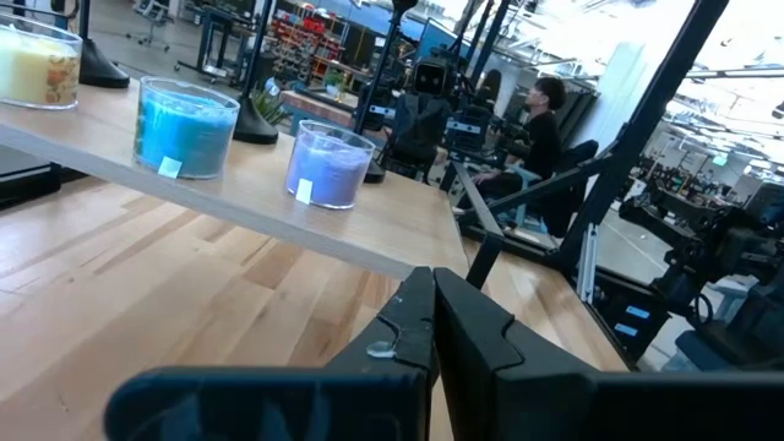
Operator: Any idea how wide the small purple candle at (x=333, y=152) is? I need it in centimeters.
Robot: 4.8 centimeters.
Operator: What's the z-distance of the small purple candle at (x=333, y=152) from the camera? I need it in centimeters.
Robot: 25.3 centimeters.
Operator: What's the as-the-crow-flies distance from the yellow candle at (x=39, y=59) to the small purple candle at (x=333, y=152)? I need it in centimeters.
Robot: 18.3 centimeters.
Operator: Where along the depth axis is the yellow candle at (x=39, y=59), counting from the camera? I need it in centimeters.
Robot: 23.5 centimeters.
